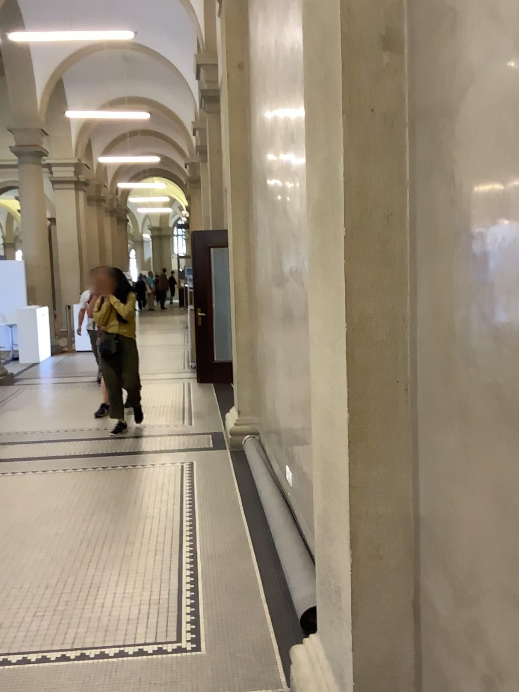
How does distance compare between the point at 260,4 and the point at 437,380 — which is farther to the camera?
the point at 260,4

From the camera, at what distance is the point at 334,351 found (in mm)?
2007

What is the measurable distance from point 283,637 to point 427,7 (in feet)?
8.06

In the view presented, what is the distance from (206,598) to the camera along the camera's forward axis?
3.31m

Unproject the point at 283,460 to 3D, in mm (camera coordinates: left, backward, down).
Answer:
(-152, -4353, 726)

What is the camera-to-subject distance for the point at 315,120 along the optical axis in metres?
2.06

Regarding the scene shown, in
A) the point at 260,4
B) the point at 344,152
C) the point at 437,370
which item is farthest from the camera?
the point at 260,4

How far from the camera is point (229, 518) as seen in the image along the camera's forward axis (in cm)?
437

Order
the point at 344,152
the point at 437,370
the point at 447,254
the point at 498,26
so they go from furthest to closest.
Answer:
the point at 344,152 → the point at 437,370 → the point at 447,254 → the point at 498,26

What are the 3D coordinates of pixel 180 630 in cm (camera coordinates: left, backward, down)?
(35, -302, 125)

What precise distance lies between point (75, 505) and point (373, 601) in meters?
3.13

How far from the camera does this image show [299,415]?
3.65 meters

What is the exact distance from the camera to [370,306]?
1835 millimetres

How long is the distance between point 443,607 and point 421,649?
0.28m

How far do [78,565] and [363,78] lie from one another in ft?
9.68

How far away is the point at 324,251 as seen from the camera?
6.78 feet

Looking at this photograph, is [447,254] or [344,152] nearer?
[447,254]

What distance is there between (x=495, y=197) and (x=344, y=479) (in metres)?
0.93

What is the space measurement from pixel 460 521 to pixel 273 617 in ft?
5.96

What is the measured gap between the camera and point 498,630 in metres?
1.37

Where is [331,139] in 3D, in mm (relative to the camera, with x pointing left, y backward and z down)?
(-204, -1925, -584)

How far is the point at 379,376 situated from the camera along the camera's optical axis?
1863mm
